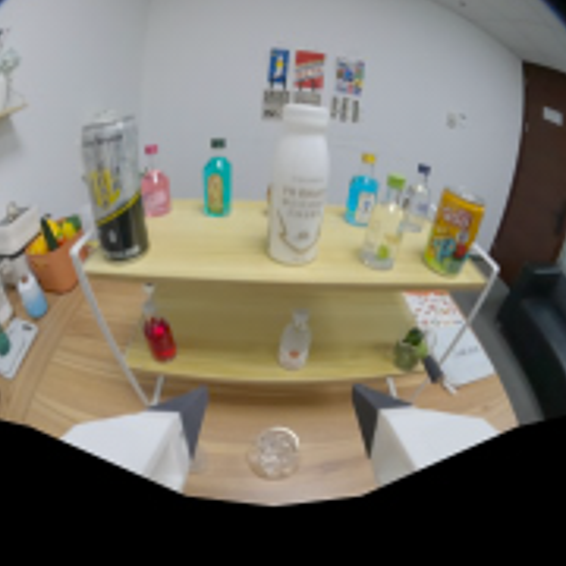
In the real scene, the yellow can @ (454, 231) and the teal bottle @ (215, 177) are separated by 28.3 centimetres, point to point.
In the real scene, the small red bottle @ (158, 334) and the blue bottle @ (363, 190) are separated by 32.1 centimetres, point to point.
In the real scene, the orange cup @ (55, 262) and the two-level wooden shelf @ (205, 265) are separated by 63.2 centimetres, point to point.
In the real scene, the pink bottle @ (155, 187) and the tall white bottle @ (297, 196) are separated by 20.5 centimetres, point to point.
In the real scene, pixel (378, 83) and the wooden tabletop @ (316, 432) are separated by 214.6 centimetres, point to point.
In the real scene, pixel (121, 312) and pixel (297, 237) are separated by 58.5 centimetres, point to point.
